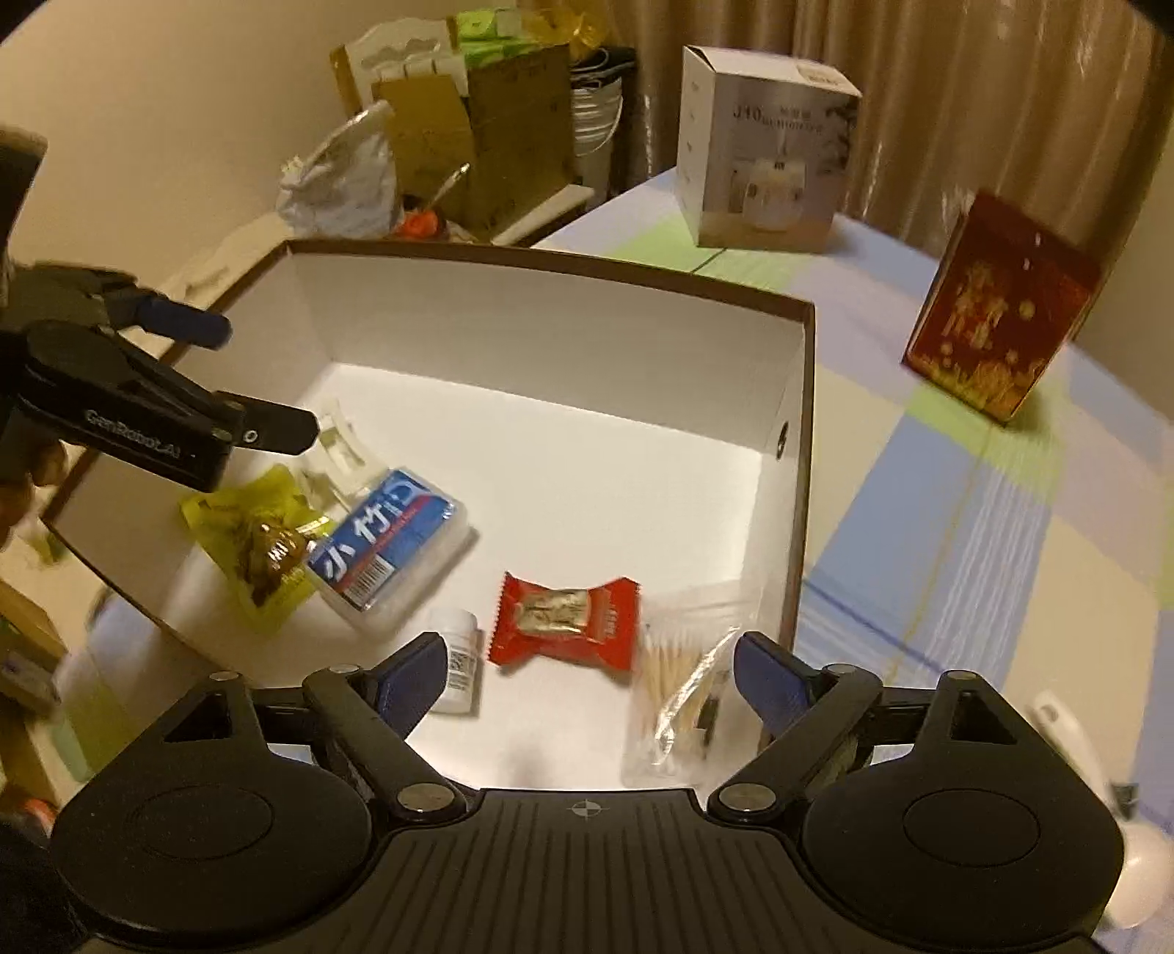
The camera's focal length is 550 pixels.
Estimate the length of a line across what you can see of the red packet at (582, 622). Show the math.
True span ~ 6.9 cm
Opposite edges: (497, 618), (637, 625)
Span in the image = sqrt((637 - 497)**2 + (625 - 618)**2) = 140 px
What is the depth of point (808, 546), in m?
0.299
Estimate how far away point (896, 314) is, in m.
0.420
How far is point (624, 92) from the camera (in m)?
1.219
